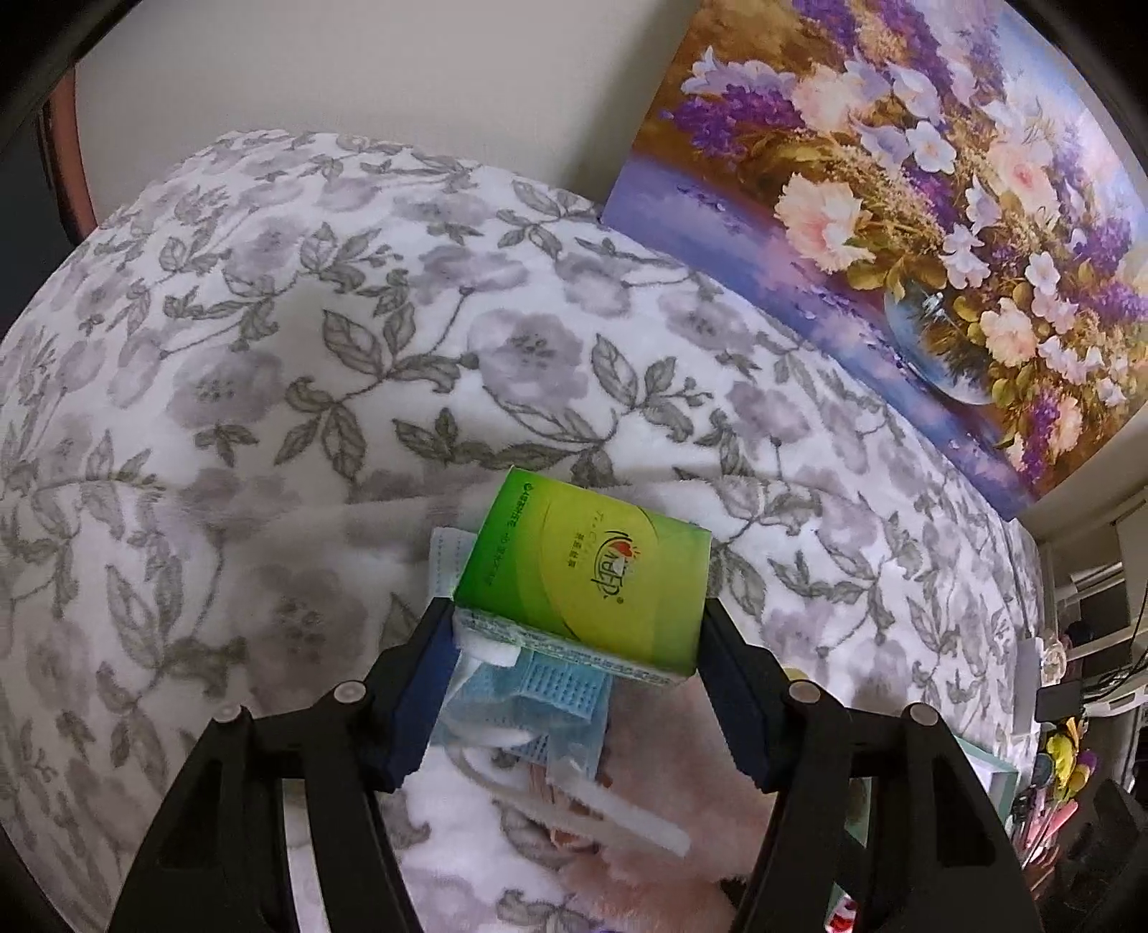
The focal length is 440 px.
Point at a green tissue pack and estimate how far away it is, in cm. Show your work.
Pixel: (575, 575)
Opposite edges: (475, 543), (701, 613)
Apparent size = √((701 - 475)² + (613 - 543)²) = 237 px
True size ≈ 6.0 cm
Depth = focal length × true size / apparent size = 440 × 6.0 / 237 = 11.1 cm
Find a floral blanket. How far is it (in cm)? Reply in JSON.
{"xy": [300, 357], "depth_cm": 19.3}
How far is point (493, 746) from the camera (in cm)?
12.1
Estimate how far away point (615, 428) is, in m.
0.227
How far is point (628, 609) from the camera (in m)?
0.104
